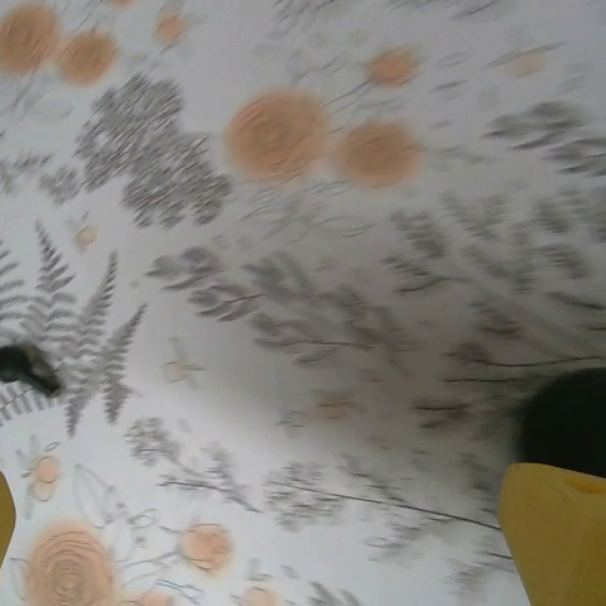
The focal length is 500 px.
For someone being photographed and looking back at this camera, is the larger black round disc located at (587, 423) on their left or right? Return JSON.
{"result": "left"}
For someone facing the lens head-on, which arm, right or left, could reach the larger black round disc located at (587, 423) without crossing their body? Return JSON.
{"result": "left"}
